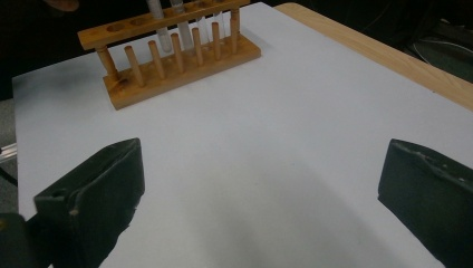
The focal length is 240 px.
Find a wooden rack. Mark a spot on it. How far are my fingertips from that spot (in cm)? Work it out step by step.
Where the fingertips would meet: pixel (255, 148), depth ≈ 11.2 cm
Wooden rack: pixel (135, 84), depth ≈ 34.5 cm
Ahead = object depth - fingertip depth = 34.5 - 11.2 = 23.3 cm
Right of the fingertips ≈ -15.2 cm
Down from the fingertips ≈ -7.7 cm
Distance = √(ahead² + right² + down²) = √(23.3² + (-15.2)² + (-7.7)²) = 28.9 cm
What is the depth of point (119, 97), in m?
0.328
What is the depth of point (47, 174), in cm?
26.7
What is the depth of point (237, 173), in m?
0.259
